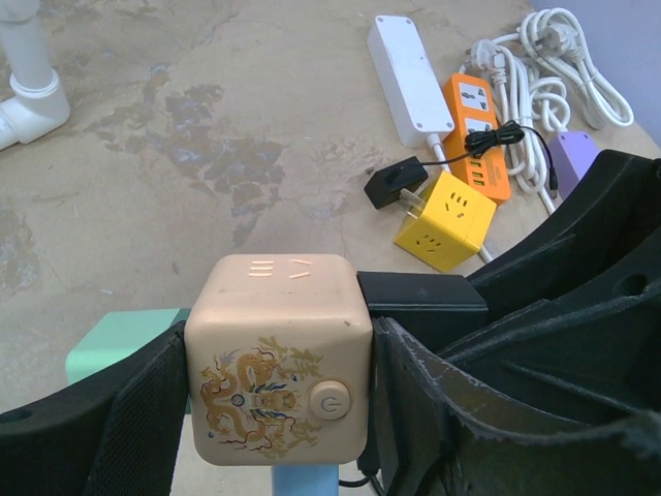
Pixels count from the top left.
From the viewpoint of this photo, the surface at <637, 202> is 175 millimetres away.
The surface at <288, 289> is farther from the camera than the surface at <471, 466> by 69 millimetres.
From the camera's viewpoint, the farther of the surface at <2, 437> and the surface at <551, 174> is the surface at <551, 174>.
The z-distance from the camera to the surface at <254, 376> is 130 millimetres.
